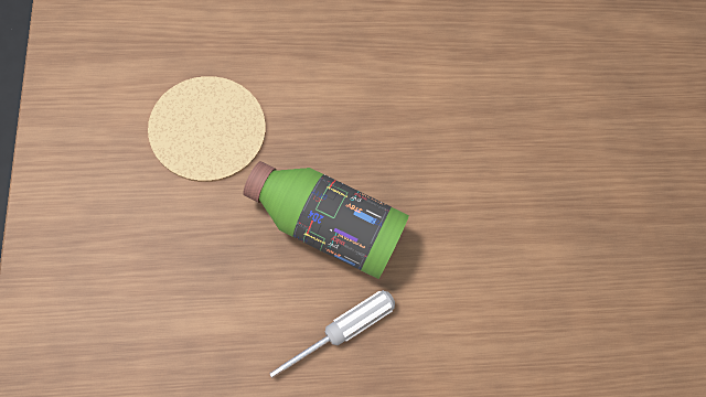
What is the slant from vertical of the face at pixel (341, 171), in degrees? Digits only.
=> 90
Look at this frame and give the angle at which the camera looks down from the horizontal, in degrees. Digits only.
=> 70
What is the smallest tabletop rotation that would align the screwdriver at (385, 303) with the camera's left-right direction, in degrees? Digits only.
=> 33
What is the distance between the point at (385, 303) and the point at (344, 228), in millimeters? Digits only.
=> 69
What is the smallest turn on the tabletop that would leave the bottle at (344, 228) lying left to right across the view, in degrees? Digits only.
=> 26
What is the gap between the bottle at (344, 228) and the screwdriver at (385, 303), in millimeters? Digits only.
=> 10
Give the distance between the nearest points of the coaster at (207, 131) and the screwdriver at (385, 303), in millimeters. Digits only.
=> 145
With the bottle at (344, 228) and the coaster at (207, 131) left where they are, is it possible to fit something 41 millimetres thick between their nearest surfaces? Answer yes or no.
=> no
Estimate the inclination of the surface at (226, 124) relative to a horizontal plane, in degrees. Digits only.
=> 0
